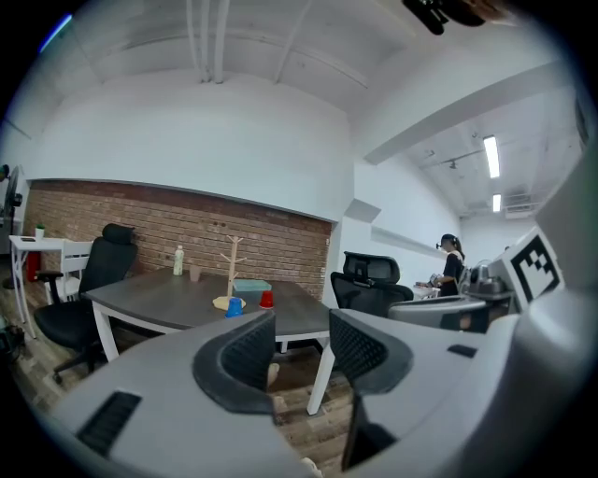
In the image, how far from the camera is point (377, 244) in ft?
5.783

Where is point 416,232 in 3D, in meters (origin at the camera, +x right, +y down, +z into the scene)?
(1.957, -0.104, 1.992)

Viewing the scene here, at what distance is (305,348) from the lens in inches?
51.54

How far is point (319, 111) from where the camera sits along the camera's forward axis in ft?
4.591

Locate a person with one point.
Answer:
[451,261]

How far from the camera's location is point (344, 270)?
0.871 meters

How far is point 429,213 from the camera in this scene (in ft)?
7.504

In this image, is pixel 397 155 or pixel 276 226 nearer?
pixel 276 226

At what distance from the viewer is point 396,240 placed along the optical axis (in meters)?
1.919

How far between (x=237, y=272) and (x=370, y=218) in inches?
56.72

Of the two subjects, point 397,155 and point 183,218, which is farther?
point 397,155

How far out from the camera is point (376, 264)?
0.680 meters

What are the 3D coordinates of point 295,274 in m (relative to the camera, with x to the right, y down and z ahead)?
(-0.049, 0.353, 1.350)

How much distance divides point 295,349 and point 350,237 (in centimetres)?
132.6

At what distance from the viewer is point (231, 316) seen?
484mm

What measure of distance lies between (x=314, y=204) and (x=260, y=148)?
0.728 meters

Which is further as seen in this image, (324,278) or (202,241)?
(324,278)

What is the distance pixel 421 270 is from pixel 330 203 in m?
2.455

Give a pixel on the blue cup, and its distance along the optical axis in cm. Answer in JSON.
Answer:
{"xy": [234, 306], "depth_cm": 49.7}
